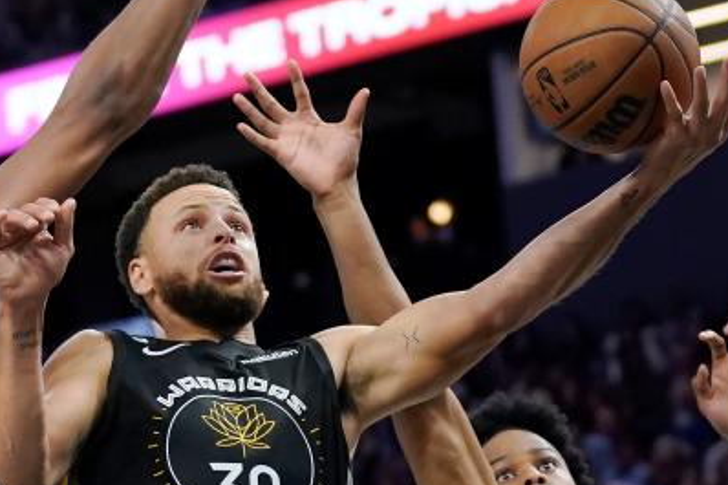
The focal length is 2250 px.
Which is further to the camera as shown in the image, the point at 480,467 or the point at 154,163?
the point at 154,163

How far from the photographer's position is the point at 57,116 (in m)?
4.36

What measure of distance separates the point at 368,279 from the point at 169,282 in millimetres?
458

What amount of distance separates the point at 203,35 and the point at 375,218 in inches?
159

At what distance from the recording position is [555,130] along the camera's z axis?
528 centimetres

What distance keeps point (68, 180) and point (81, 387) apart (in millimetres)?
409

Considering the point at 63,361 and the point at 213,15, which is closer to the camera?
the point at 63,361

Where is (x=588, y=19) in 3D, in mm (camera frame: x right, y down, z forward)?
(516, -515, 5264)

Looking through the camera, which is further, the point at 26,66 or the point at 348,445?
the point at 26,66

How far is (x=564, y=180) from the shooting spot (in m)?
18.2

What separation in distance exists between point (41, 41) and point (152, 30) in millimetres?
16449

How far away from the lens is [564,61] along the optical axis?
17.2 ft

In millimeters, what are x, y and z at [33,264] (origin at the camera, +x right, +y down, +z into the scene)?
(-593, 39, 4016)

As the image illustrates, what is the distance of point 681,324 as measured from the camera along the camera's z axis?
1625cm

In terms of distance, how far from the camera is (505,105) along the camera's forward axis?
1898 cm

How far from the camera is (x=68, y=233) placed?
13.0ft

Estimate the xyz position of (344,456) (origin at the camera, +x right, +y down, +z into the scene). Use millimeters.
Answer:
(-38, 432, 4531)

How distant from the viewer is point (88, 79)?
14.3ft

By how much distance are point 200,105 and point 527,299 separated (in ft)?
48.0

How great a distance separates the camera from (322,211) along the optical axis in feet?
15.9

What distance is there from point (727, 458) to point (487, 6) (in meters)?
5.50
